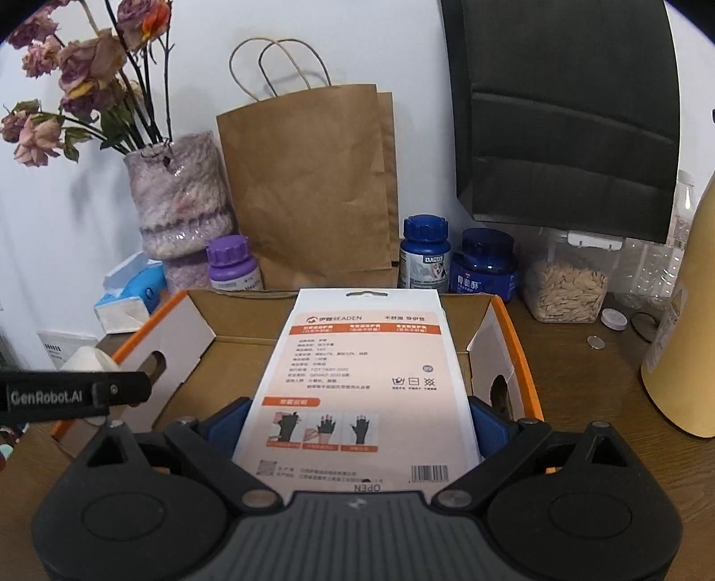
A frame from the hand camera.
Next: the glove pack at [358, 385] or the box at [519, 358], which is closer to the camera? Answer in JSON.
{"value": "glove pack"}
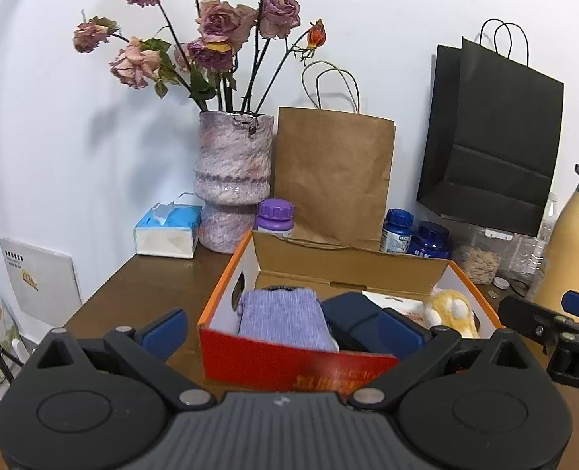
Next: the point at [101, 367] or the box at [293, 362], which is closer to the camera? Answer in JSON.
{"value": "point at [101, 367]"}
